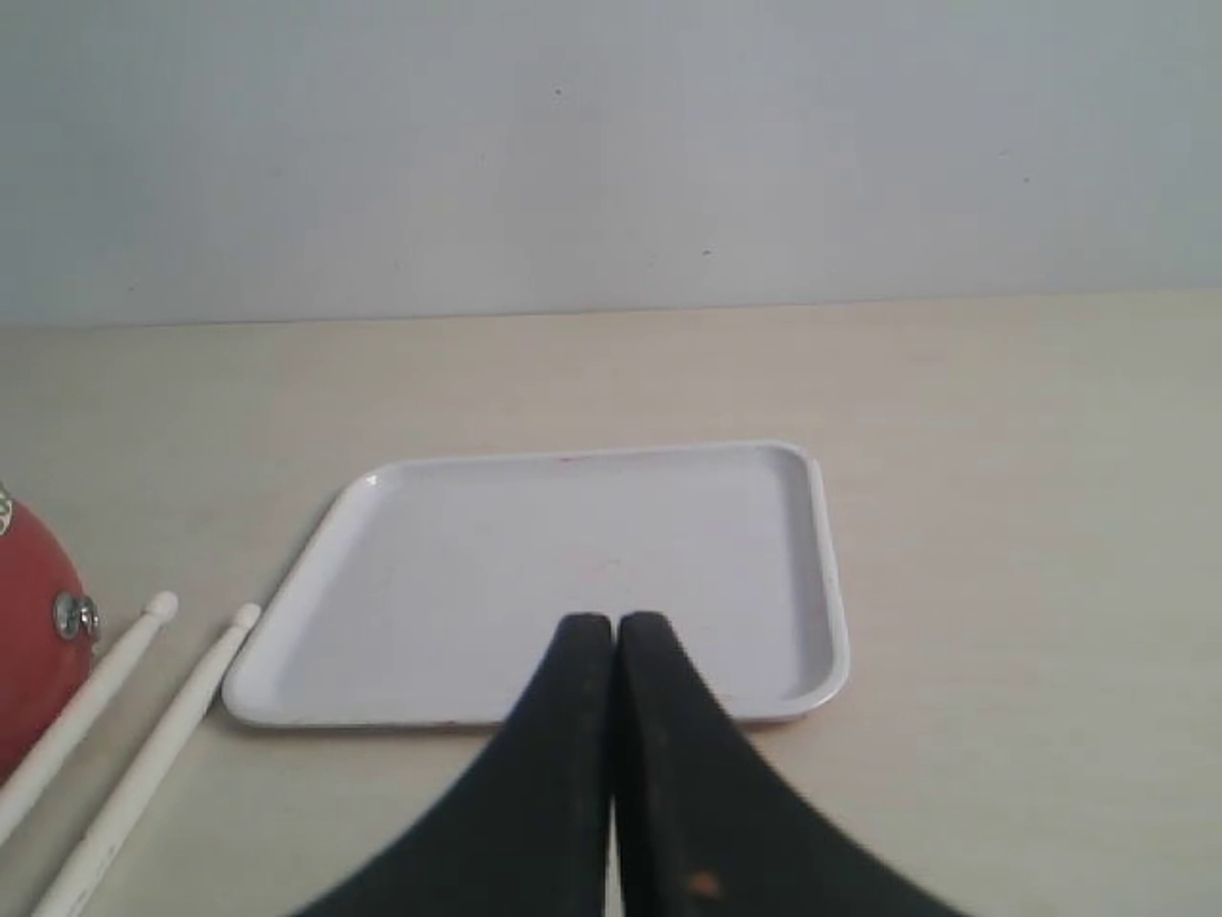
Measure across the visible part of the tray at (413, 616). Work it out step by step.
Physical span ≈ 26.2 cm
Edge pixels: (279, 589), (835, 579)
Span in pixels = √((835 − 279)² + (589 − 579)²) = 556 px
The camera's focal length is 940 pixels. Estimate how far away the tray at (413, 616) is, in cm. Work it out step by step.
Distance from the camera = focal length × physical span / span in pixels = 940 × 26.2 / 556 = 44.3 cm
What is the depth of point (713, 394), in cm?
58.8
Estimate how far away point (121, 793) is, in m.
0.37
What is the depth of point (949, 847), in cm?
30.6
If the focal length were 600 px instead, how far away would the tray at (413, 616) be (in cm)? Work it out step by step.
Distance from the camera = focal length × physical span / span in pixels = 600 × 26.2 / 556 = 28.3 cm
